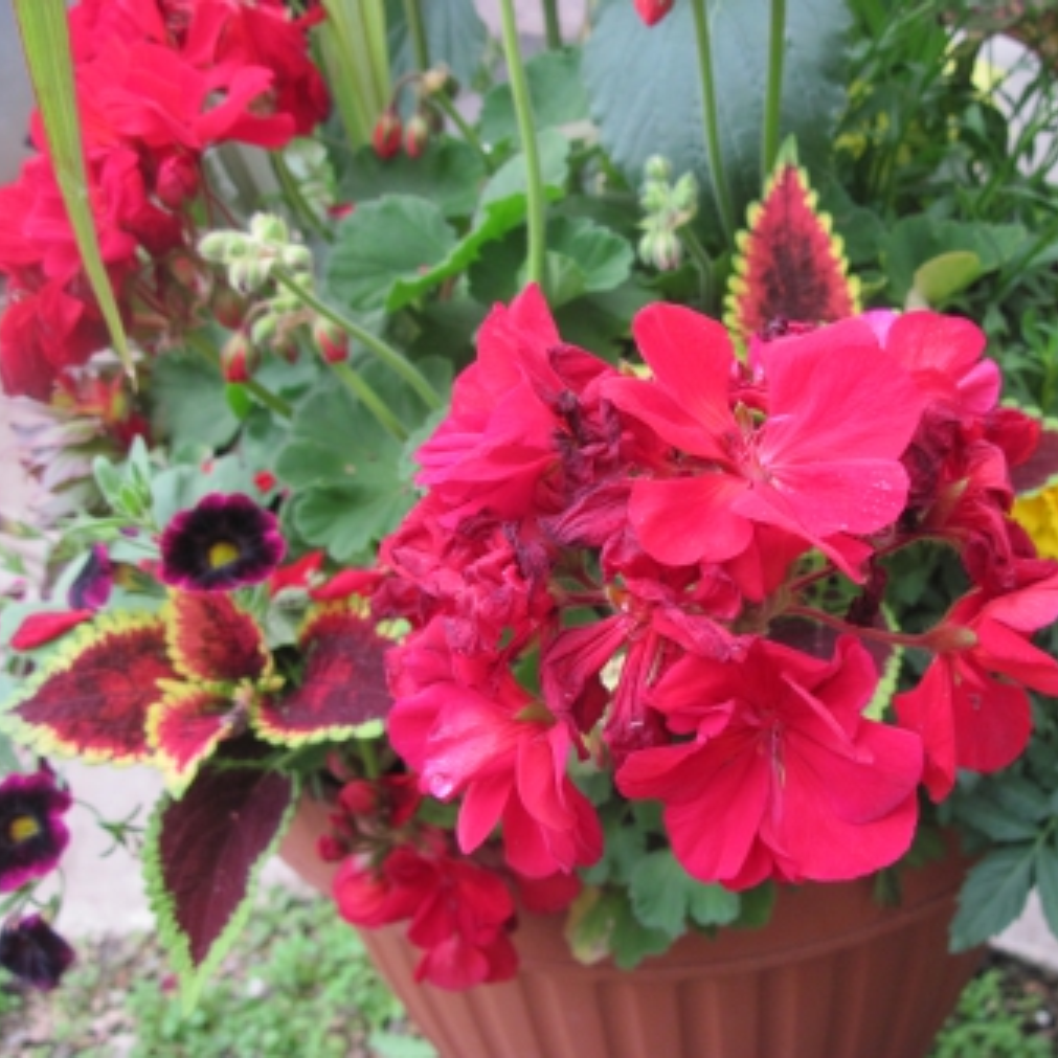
For my lab report, what is the width of the red and green coleus leaf at (x=211, y=861)? Report lengths in metres. -> 0.026 metres
For my lab report, what is the width of the pink flower at (x=767, y=437)? Report lengths in metres. -> 0.048 metres
For my lab report, what is the width of the red flower cluster at (x=711, y=585)? Report lengths in metres. -> 0.110 metres
